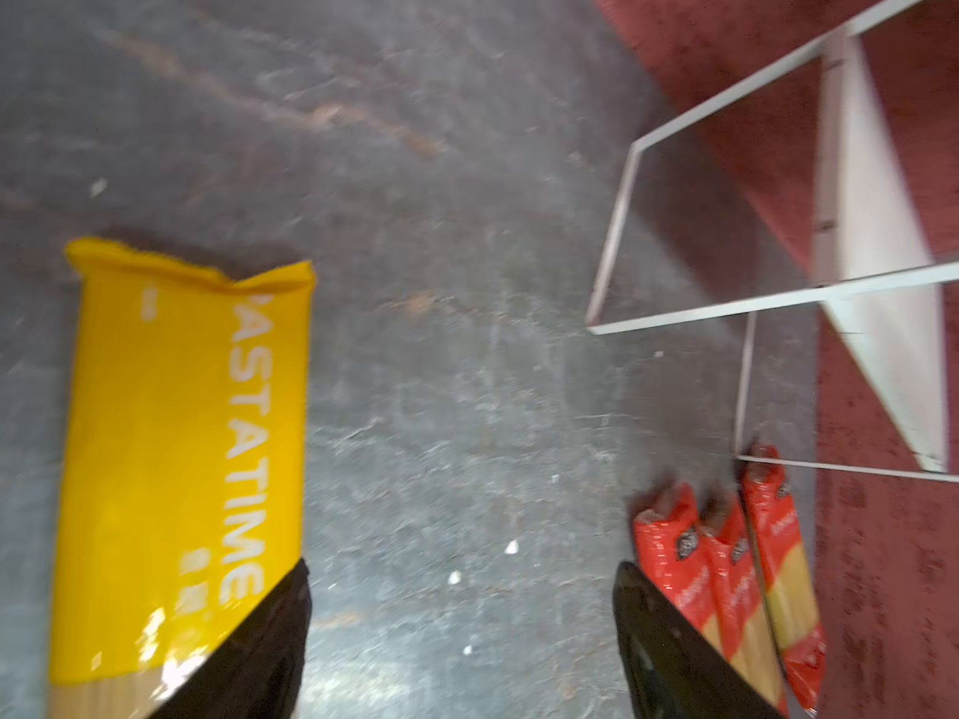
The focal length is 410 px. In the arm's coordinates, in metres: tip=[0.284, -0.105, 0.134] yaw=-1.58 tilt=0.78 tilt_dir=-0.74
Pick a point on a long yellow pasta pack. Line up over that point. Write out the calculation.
Long yellow pasta pack: pixel (180, 505)
Going straight down, the gripper lands at: (310, 483)
Offset right in the image ≈ -0.055 m
Offset up in the image ≈ 0.003 m
Image right, in the arm's axes = (cos(yaw), sin(yaw)) = (cos(-1.58), sin(-1.58)) = (-0.009, -1.000)
Image up, in the arm's axes = (-sin(yaw), cos(yaw)) = (1.000, -0.009)
Move = offset right * image right + offset up * image up = -0.055 * (-0.009, -1.000) + 0.003 * (1.000, -0.009) = (0.003, 0.055) m
Goal = tip + move = (0.284, -0.105) + (0.003, 0.055) = (0.287, -0.050) m
Distance to move = sqrt(0.003^2 + 0.055^2) = 0.055 m
Lined up already (within 0.02 m)? 0.055 >= 0.02, so no
